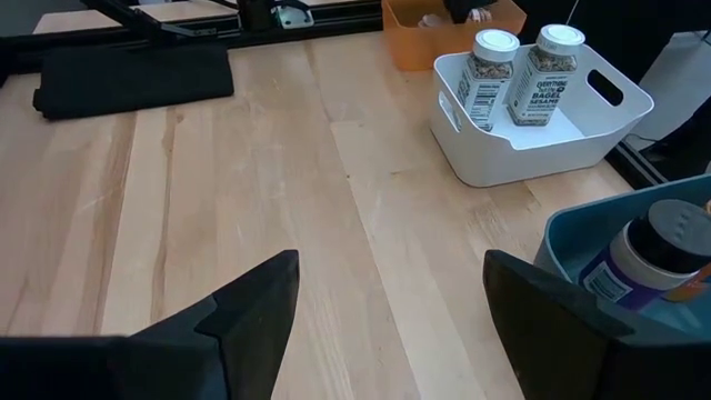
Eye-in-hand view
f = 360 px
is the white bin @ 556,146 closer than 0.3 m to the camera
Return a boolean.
False
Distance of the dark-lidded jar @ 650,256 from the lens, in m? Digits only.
0.230
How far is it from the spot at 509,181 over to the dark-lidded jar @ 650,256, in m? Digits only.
0.169
